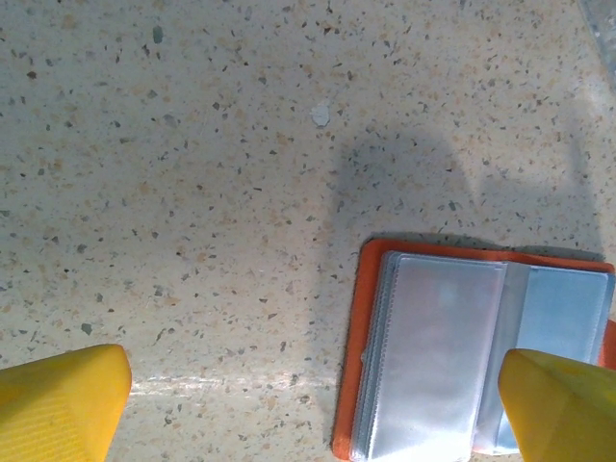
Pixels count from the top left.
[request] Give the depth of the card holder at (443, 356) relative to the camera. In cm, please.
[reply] 16.4 cm
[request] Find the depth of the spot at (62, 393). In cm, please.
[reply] 7.1 cm
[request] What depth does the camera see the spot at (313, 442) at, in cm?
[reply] 16.4 cm
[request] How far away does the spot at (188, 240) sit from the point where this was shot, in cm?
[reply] 13.9 cm
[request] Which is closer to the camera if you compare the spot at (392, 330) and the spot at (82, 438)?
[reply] the spot at (82, 438)
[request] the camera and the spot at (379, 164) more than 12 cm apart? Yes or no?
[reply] yes
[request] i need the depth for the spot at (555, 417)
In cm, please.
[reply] 7.3 cm
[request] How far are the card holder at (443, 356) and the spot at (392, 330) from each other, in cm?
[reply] 3.0 cm
